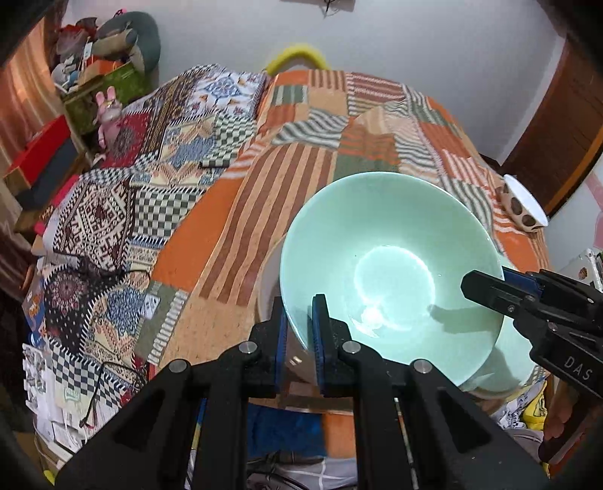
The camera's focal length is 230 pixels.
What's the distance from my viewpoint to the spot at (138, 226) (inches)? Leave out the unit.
15.7
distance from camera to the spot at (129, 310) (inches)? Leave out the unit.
11.9
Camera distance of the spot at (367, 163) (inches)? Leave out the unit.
13.9
